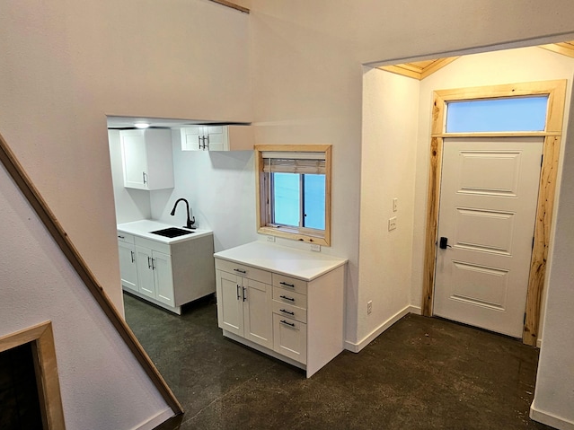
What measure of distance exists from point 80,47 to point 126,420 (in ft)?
8.08

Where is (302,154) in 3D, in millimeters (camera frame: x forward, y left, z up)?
(3733, -146, 574)

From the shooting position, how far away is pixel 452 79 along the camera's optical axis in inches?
151

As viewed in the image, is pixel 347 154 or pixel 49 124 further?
pixel 347 154

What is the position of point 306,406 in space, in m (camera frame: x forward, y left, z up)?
(2.92, -0.15, -1.43)

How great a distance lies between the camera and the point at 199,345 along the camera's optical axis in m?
3.81

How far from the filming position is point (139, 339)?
3.92m

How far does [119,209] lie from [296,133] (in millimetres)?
2904

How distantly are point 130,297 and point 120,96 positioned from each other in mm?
3010

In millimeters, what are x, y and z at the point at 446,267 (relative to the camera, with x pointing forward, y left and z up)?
(4181, -1707, -556)

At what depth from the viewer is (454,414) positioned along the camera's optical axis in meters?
2.82

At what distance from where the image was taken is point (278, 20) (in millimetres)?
3609

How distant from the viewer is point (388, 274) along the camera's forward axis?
397 cm

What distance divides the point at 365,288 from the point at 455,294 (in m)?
1.20

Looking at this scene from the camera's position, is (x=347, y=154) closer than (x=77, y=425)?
No

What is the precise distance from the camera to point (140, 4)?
2866mm

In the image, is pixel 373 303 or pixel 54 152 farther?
pixel 373 303

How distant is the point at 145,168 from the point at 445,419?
4.08 metres

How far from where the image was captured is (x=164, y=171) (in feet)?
16.4

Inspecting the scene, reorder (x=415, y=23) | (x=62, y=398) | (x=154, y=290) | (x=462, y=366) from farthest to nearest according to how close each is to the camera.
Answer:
(x=154, y=290), (x=462, y=366), (x=415, y=23), (x=62, y=398)

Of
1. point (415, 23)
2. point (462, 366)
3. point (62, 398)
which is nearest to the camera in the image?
point (62, 398)

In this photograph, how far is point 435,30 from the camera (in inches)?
110

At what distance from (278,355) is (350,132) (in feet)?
6.80
